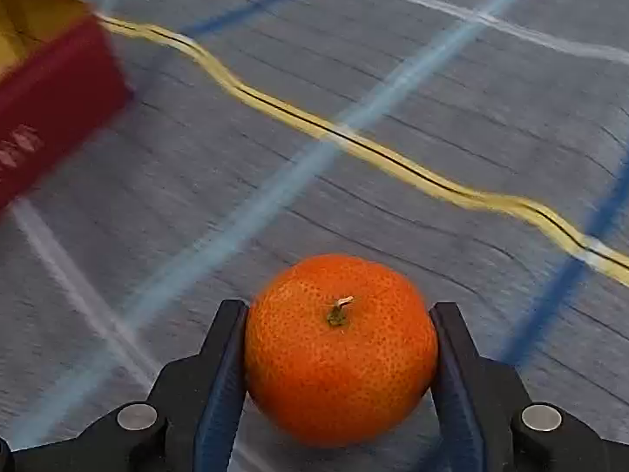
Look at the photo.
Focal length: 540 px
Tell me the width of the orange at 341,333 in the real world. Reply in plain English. The orange at 341,333 has a width of 3.7 cm.
